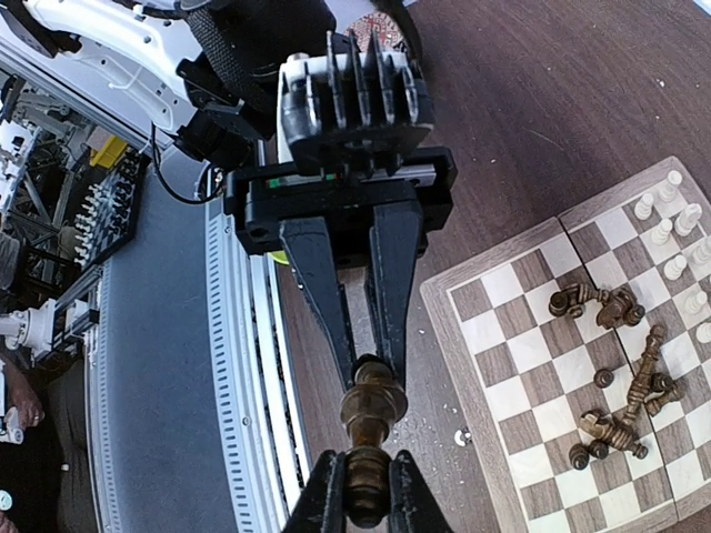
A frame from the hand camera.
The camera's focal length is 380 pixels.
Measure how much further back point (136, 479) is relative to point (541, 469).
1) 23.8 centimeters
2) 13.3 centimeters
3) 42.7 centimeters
1) 23.8 centimeters
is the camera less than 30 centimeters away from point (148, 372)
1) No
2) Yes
1) No
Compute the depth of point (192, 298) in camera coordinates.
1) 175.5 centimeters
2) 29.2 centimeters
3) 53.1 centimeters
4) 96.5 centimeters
3) 53.1 centimeters
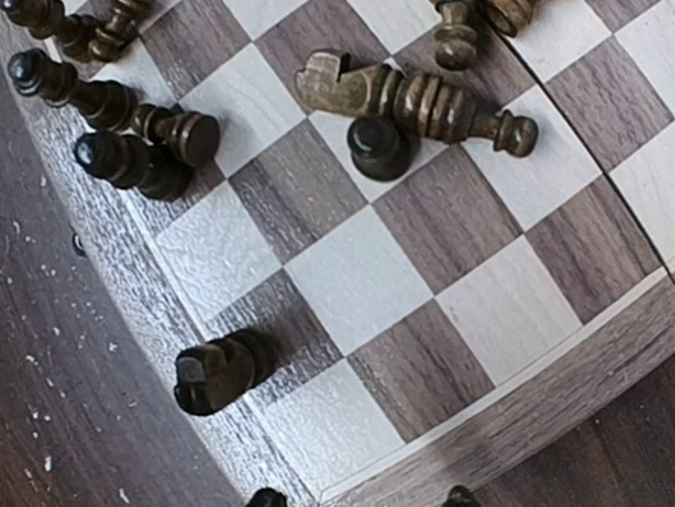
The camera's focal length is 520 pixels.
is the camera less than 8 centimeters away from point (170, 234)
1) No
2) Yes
1) No
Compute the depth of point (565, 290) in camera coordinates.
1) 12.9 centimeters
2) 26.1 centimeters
1) 12.9 centimeters
